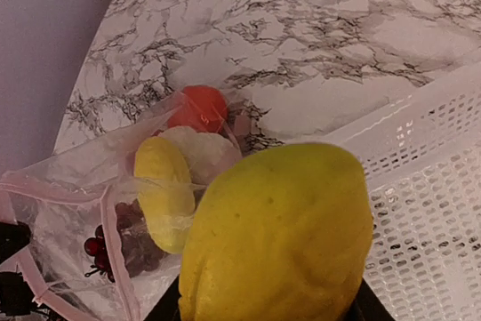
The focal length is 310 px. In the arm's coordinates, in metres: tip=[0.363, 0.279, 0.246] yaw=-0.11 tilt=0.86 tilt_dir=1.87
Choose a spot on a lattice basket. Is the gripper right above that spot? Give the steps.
Lattice basket: pixel (454, 155)
Going straight down, the gripper lands at: (259, 279)
Error right in the picture ≈ 0.118 m
Error up in the picture ≈ 0.072 m
Picture right, in the arm's axes = (cos(yaw), sin(yaw)) = (cos(-0.11), sin(-0.11)) = (0.994, -0.110)
Picture up, in the arm's axes = (-sin(yaw), cos(yaw)) = (0.110, 0.994)
Move = error right × picture right + error up × picture up = 0.118 × (0.994, -0.110) + 0.072 × (0.110, 0.994) = (0.125, 0.059) m
New position = tip + move = (0.363, 0.279) + (0.125, 0.059) = (0.488, 0.338) m
Distance to move = √(0.125² + 0.059²) = 0.138 m
Lined up (within 0.02 m)? 0.138 ≥ 0.02, so no
